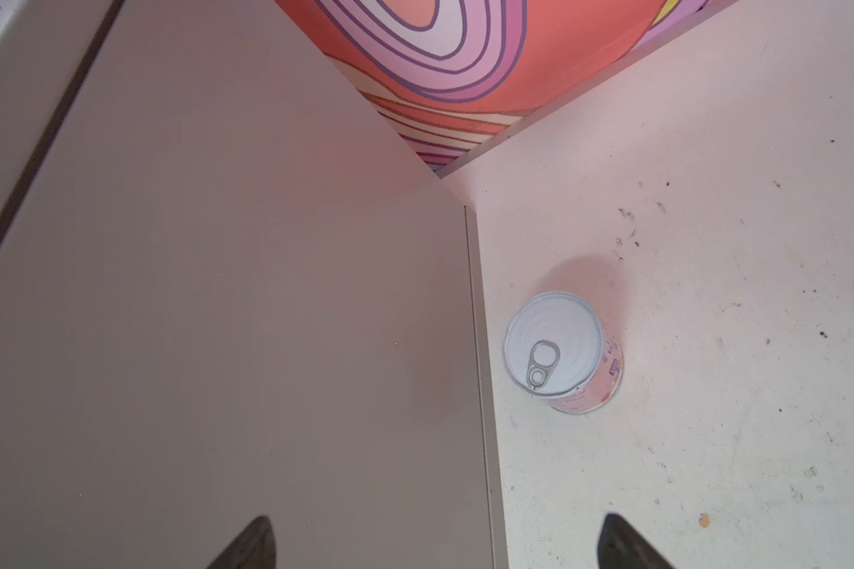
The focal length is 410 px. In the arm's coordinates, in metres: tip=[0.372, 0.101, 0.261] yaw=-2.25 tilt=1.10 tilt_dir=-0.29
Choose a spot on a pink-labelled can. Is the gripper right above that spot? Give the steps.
Pink-labelled can: at (558, 348)
Going straight down, the gripper lands at: (646, 540)
Error right in the picture ≈ -0.019 m
Error up in the picture ≈ 0.112 m
Picture right, in the arm's axes = (cos(yaw), sin(yaw)) = (cos(-2.25), sin(-2.25)) = (-0.628, -0.778)
Picture up, in the arm's axes = (-sin(yaw), cos(yaw)) = (0.778, -0.628)
Move = error right · picture right + error up · picture up = -0.019 · (-0.628, -0.778) + 0.112 · (0.778, -0.628) = (0.099, -0.056) m
Target = tip + move = (0.372, 0.101) + (0.099, -0.056) = (0.471, 0.045) m
Distance to move = √(0.099² + (-0.056)²) = 0.114 m
Lined up (within 0.02 m)? 0.114 ≥ 0.02, so no
